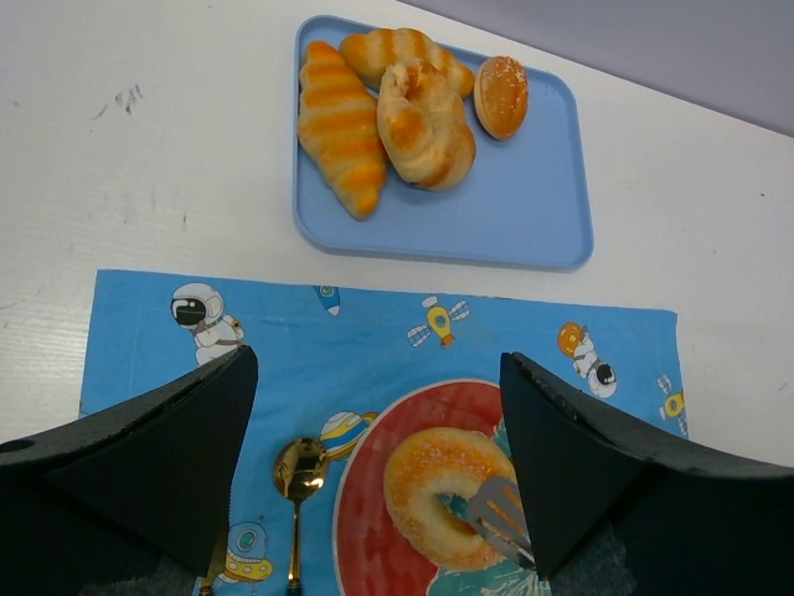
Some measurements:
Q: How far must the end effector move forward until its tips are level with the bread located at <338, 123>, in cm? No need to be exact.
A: 27 centimetres.
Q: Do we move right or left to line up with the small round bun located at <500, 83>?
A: Right.
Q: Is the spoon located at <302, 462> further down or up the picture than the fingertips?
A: Down.
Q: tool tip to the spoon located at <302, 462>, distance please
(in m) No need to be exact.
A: 0.23 metres.
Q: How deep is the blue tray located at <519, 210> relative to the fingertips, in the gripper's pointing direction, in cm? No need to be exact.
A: 30 centimetres.
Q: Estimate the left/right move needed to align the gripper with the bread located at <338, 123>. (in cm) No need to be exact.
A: Left: 4 centimetres.
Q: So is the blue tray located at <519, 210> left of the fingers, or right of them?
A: Right.
